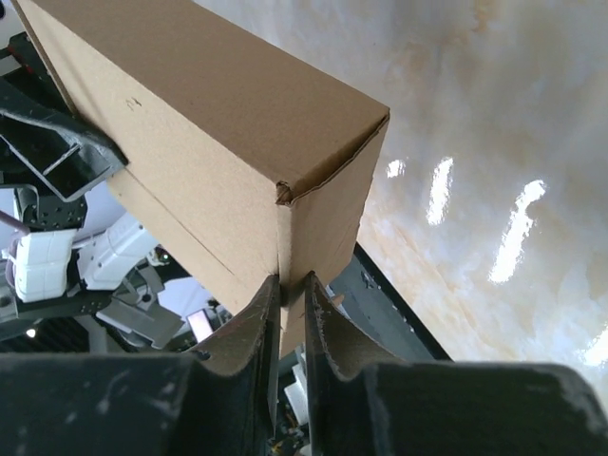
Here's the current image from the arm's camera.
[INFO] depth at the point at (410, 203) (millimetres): 223
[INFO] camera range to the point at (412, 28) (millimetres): 161
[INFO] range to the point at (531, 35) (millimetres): 115
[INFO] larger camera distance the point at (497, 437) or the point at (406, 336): point at (406, 336)
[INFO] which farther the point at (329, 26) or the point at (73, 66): point at (329, 26)
